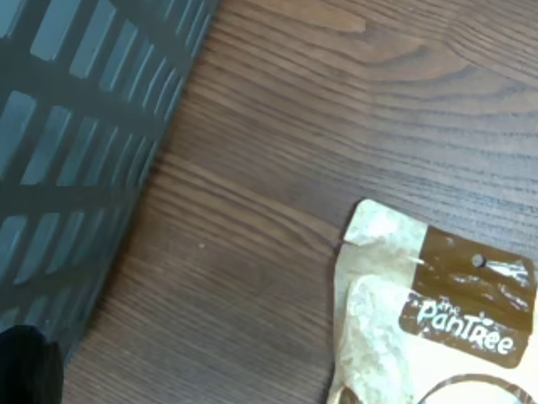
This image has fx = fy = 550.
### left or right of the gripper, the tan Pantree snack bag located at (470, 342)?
right

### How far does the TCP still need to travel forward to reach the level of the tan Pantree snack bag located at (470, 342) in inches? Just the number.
6.1

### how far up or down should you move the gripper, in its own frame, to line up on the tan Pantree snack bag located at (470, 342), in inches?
down: 5.7

